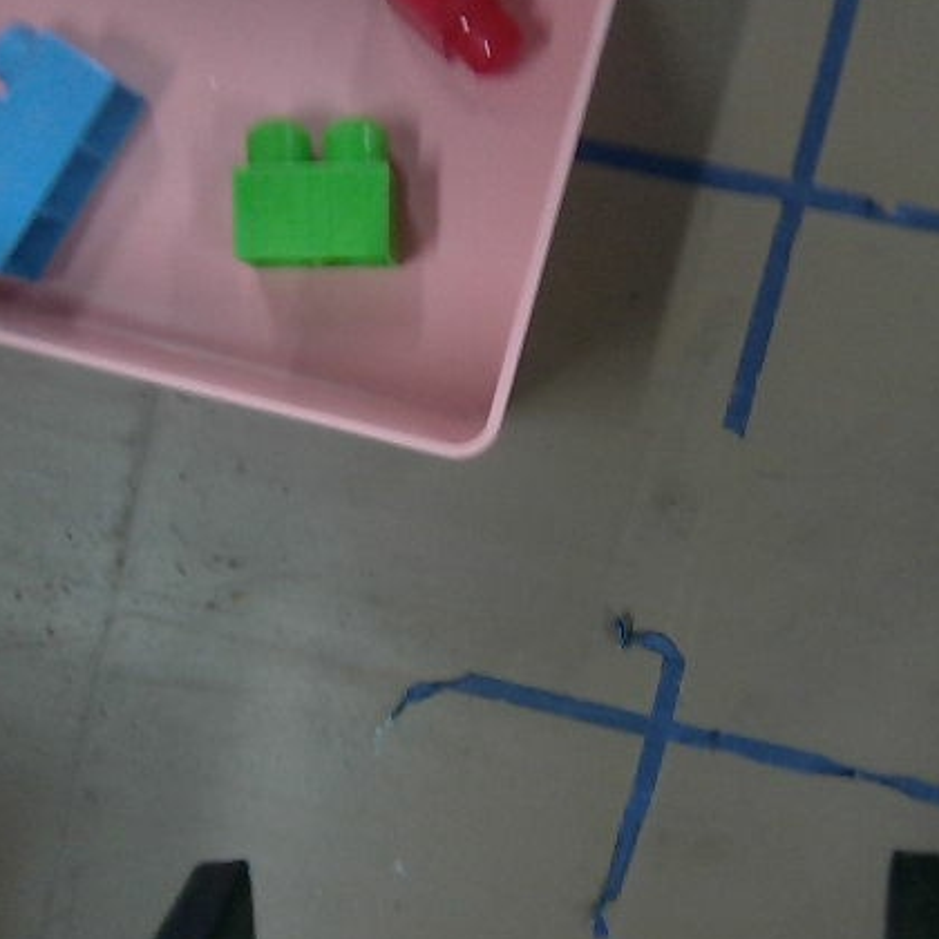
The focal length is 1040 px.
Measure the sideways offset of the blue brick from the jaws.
Maybe 191 millimetres left.
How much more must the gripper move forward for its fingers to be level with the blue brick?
Approx. 277 millimetres.
